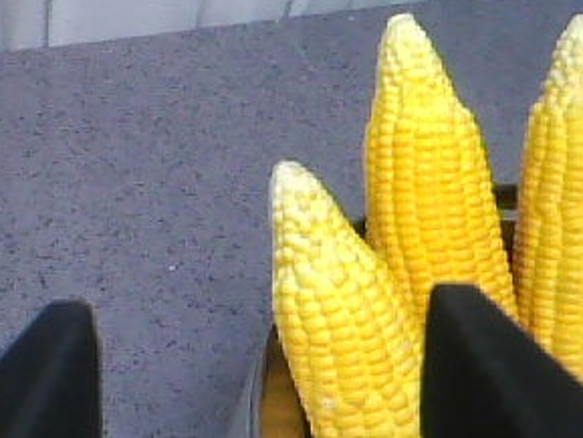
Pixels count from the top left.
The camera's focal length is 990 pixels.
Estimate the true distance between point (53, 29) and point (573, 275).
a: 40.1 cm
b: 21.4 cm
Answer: a: 40.1 cm
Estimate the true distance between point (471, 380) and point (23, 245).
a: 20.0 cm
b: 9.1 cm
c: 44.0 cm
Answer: c: 44.0 cm
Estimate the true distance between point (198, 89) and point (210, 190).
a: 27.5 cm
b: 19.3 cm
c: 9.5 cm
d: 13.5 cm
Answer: c: 9.5 cm
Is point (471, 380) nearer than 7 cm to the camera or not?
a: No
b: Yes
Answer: a: No
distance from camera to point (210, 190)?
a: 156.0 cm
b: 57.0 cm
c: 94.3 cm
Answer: b: 57.0 cm
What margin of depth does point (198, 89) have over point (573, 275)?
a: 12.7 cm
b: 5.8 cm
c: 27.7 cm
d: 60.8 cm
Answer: c: 27.7 cm
